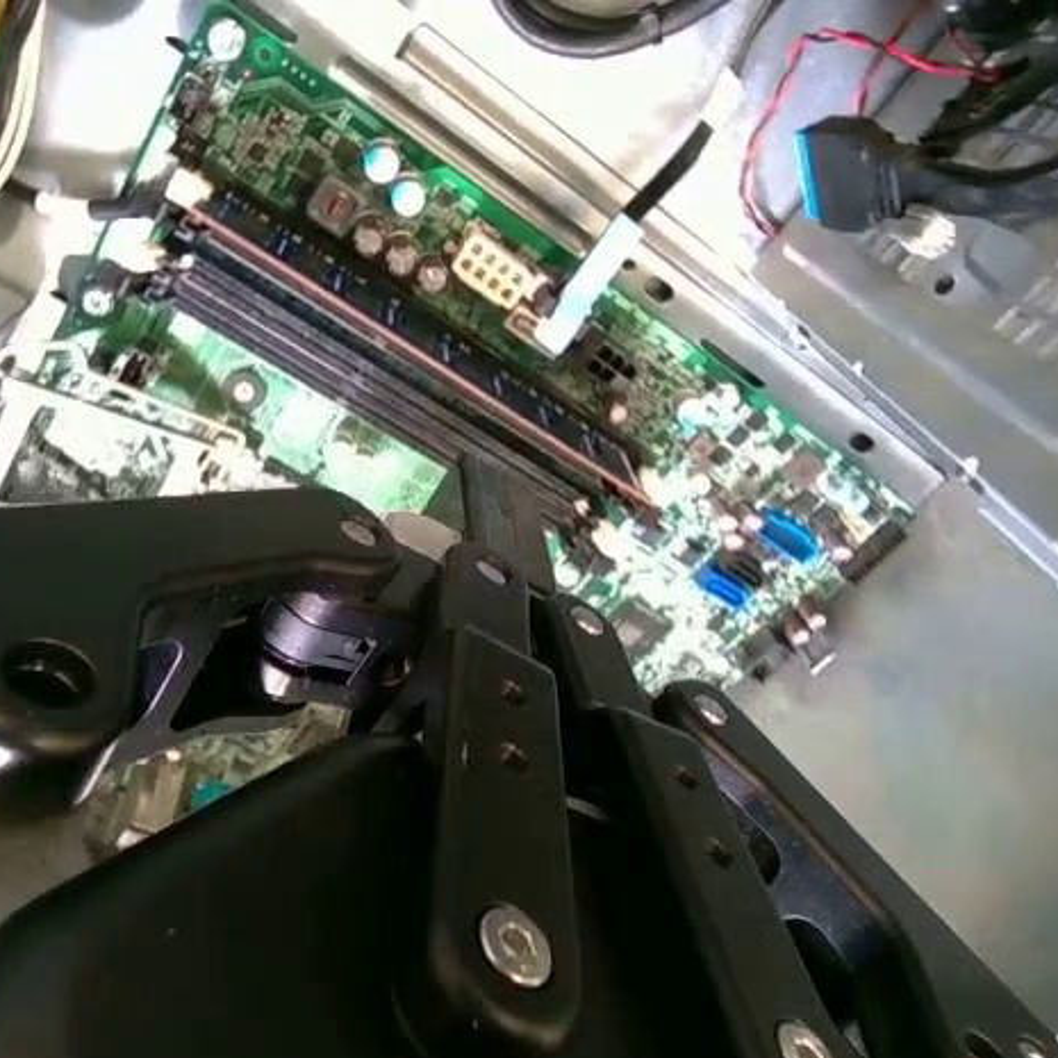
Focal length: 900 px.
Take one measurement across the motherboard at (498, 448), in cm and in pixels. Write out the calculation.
Actual span ≈ 24.3 cm
Opposite edges: (98, 247), (829, 615)
Span in pixels = sqrt((829 - 98)^2 + (615 - 247)^2) = 818 px
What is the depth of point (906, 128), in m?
0.229
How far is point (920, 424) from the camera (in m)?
0.169
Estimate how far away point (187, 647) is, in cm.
9.6
